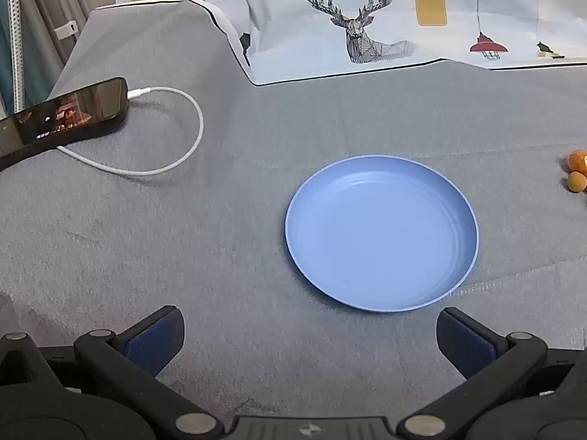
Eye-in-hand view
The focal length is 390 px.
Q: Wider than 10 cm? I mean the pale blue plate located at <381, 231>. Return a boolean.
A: true
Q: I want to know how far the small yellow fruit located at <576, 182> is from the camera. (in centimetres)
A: 41.3 cm
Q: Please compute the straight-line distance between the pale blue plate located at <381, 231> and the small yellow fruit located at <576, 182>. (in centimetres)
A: 27.1 cm
